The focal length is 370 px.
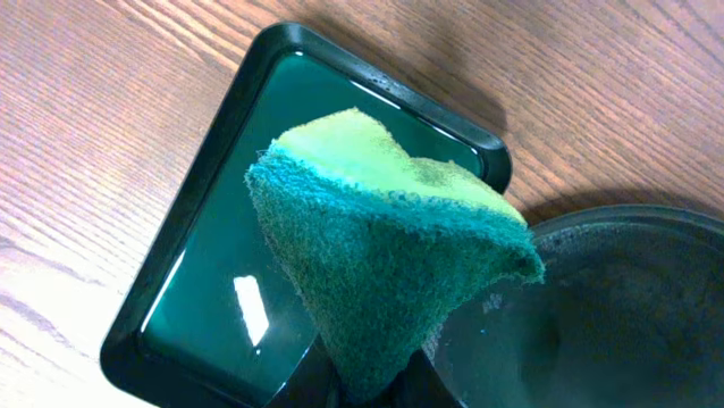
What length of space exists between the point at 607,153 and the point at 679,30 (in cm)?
10.5

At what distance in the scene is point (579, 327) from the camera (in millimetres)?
291

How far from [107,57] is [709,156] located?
464 millimetres

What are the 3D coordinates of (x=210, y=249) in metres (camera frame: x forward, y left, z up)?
(0.279, 0.115, -0.034)

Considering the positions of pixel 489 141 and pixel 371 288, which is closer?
pixel 371 288

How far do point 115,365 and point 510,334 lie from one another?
29.3 cm

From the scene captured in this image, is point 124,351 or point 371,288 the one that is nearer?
point 371,288

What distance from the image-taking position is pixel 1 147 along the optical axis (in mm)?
271

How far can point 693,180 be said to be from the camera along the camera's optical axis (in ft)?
0.939

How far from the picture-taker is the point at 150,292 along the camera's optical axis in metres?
0.269

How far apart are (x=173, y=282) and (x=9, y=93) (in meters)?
0.179

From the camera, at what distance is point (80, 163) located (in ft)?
0.897

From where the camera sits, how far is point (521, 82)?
0.275 meters

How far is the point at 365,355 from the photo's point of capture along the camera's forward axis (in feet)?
0.222

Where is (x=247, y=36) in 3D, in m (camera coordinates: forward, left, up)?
(0.268, 0.083, 0.121)

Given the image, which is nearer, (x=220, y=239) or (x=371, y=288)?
(x=371, y=288)

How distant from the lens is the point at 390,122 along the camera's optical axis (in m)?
0.272
